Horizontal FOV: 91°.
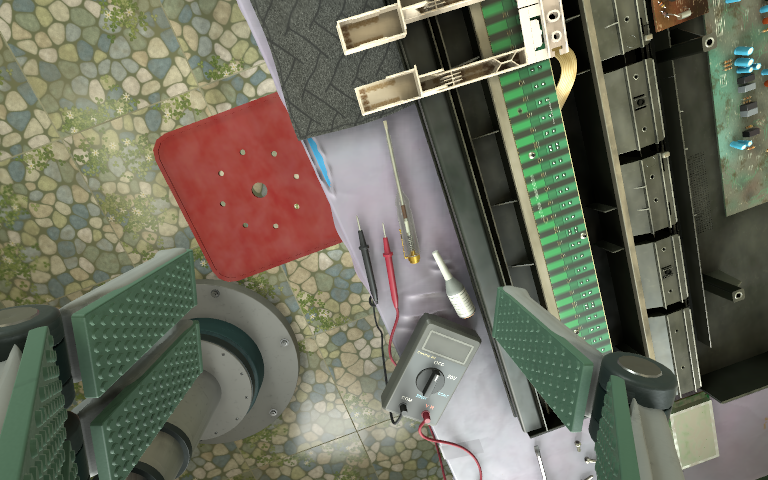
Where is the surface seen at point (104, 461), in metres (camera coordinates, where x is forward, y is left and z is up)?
(0.112, 0.083, -0.066)

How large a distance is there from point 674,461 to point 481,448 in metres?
0.434

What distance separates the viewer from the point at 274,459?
133.2 centimetres

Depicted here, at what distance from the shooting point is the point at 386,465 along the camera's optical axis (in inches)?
54.26

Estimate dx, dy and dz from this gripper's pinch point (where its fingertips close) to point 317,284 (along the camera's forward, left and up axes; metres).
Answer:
(1.015, 0.194, -0.103)

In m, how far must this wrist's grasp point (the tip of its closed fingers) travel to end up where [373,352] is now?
1.141

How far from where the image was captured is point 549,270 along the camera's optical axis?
1.199ft

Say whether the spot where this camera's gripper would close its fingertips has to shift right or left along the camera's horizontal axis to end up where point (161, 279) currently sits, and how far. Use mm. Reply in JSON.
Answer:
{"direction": "left", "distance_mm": 68}

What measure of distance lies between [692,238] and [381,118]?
325 mm

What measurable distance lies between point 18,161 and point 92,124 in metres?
0.229

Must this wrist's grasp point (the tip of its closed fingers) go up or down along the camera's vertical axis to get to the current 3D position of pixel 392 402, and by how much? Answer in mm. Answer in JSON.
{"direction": "down", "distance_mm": 141}

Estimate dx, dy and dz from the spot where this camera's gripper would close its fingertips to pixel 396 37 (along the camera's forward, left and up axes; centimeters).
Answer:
(12.4, -2.4, 19.5)

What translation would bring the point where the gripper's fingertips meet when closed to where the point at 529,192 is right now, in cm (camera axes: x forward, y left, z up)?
(17.3, -14.7, 8.0)

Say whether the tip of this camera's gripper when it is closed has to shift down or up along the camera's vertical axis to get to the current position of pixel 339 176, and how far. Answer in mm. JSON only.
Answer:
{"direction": "up", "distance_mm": 99}

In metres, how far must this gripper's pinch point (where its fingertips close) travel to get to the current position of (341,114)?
0.240

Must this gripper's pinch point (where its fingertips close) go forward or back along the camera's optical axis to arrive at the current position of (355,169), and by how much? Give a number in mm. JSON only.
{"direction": "forward", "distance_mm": 201}

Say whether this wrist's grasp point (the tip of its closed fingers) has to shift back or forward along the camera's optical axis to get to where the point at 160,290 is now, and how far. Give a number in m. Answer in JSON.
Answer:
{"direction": "back", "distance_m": 0.032}

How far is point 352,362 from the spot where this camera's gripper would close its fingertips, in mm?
1158

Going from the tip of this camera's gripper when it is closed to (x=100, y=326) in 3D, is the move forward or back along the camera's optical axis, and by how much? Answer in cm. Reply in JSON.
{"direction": "back", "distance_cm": 6.4}

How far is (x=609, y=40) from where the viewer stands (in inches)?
12.21
